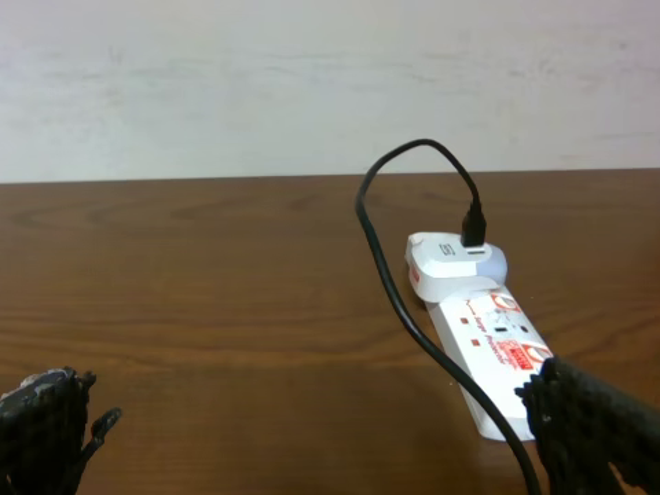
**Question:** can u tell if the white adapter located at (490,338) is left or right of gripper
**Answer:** Right, as far as I can tell.

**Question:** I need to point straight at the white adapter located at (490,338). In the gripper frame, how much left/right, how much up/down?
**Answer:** Shift 12.9 cm to the right and 11.2 cm down.

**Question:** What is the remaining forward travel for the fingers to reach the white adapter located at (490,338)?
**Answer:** 17.7 cm from the fingertips.

